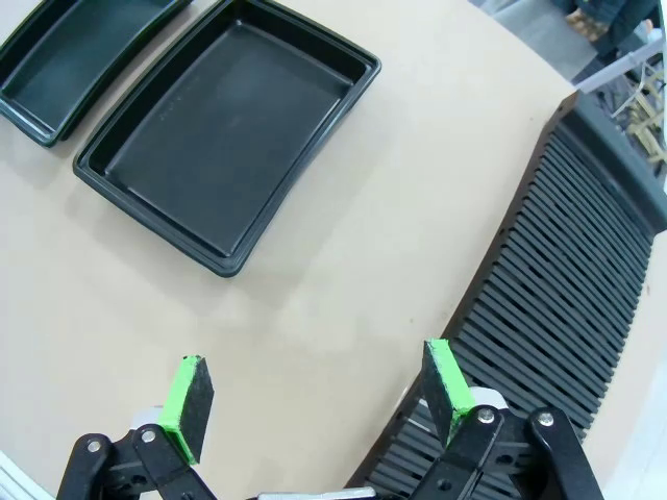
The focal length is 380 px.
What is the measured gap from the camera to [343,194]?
263mm

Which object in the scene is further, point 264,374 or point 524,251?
point 524,251

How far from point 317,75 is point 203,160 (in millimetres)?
110

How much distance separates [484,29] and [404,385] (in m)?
0.345

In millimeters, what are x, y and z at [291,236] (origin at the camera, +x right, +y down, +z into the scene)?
(-29, -16, 253)

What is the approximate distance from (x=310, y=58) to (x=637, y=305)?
38.5 centimetres

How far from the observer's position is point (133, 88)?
0.696 feet

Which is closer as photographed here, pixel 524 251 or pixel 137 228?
pixel 137 228

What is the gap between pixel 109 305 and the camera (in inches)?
8.81

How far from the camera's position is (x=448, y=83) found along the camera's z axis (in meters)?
0.294

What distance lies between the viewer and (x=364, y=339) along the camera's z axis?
254mm

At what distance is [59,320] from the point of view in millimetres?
214

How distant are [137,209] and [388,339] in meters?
0.186

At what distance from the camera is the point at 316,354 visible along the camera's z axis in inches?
9.72

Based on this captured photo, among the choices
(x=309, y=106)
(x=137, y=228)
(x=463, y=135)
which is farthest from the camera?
(x=463, y=135)

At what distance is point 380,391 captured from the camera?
0.252 metres

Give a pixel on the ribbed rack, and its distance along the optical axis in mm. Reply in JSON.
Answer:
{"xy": [568, 281], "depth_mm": 274}

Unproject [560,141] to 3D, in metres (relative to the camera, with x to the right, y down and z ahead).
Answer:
(0.204, -0.108, 0.288)
